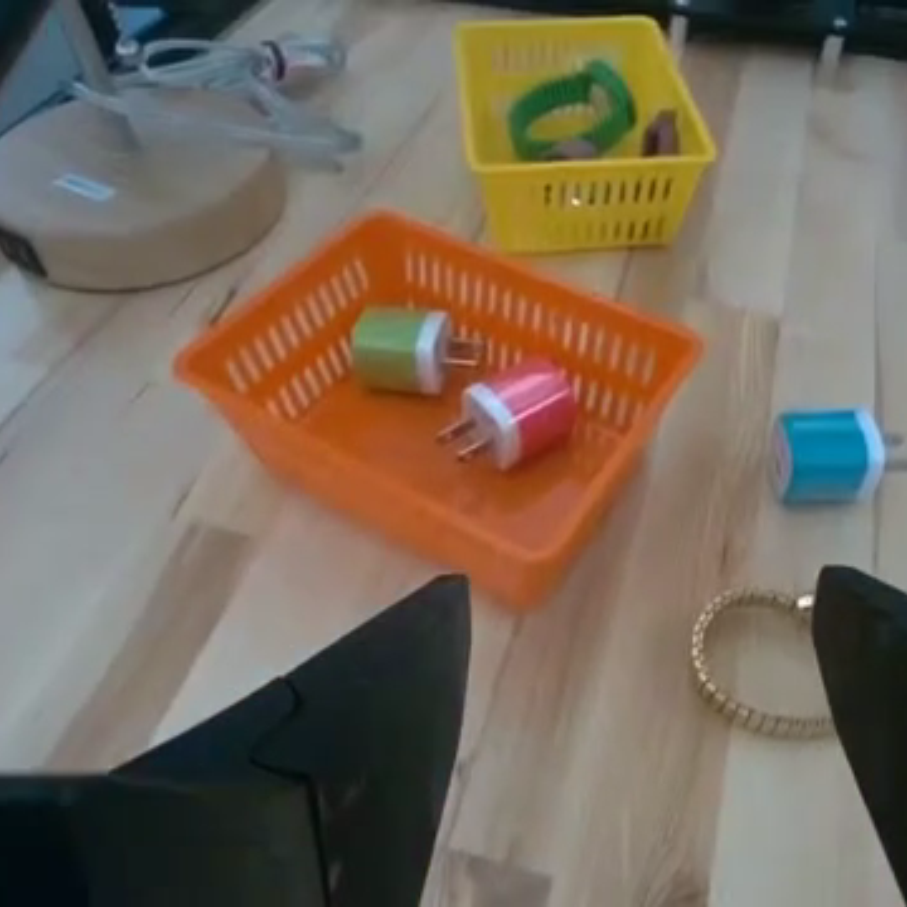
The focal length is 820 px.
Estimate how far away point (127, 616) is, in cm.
27.9
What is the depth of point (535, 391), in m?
0.31
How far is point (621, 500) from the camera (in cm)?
31.6
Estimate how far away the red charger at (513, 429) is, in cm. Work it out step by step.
Physical size ≈ 3.3 cm
Edge pixels: (488, 380), (528, 459)
Apparent size = √((528 - 488)² + (459 - 380)²) = 89 px
Distance from the camera = focal length · physical size / apparent size = 820 · 3.3 / 89 = 30.4 cm
